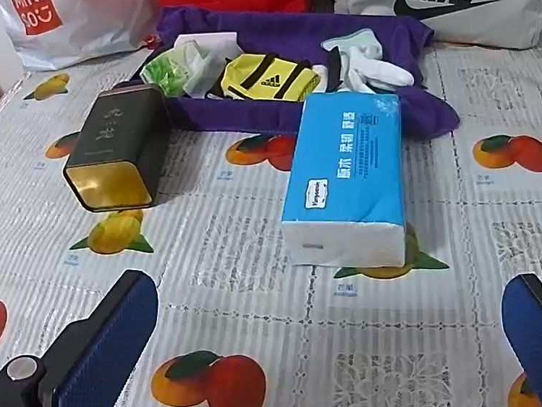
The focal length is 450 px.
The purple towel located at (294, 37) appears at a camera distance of 0.603 m.
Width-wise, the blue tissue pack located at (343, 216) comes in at 0.084 m.
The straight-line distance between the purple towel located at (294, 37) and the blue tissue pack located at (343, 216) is 0.364 m.
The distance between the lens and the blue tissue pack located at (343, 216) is 0.307 m.
